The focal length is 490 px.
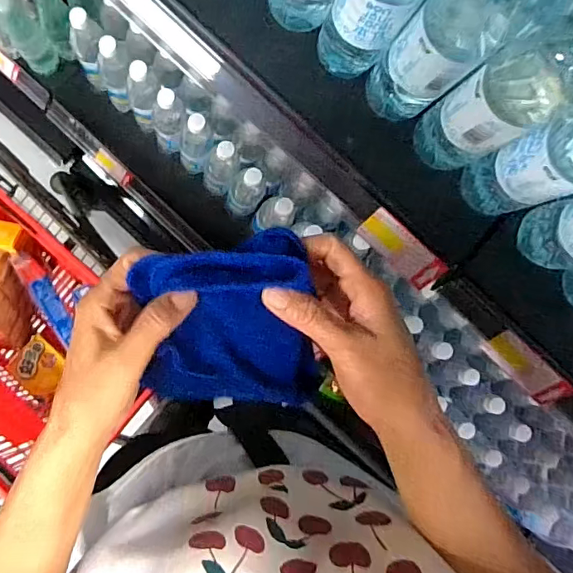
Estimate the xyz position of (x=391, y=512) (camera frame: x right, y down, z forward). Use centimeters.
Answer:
(7.6, 16.9, 38.2)

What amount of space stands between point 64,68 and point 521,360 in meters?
0.977

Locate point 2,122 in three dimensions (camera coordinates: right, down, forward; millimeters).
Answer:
(-877, -506, 1385)

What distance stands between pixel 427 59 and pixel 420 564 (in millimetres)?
364

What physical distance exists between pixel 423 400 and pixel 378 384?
1.23 inches

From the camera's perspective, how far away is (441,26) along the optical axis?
0.387m

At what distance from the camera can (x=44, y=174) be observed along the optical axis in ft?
4.420

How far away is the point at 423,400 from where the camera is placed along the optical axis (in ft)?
1.038

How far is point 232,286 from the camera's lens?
12.48 inches

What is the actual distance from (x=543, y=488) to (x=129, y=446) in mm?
747

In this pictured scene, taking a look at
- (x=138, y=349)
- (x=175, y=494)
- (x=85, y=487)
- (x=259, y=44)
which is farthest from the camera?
(x=259, y=44)

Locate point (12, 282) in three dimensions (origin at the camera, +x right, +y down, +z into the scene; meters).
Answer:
(-0.489, -0.007, 0.807)

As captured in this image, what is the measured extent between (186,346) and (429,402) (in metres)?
0.157

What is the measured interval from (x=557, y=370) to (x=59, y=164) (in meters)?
1.220

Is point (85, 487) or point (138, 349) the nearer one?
point (138, 349)

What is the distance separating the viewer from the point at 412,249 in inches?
20.29

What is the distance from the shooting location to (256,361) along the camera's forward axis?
13.15 inches

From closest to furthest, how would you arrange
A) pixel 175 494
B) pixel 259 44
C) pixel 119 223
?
pixel 175 494 < pixel 259 44 < pixel 119 223

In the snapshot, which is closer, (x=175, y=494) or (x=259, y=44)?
(x=175, y=494)

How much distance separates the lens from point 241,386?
0.343m

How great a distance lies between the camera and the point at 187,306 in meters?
0.309

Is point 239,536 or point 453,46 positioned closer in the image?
point 239,536

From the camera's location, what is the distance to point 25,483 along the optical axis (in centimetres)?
29.9
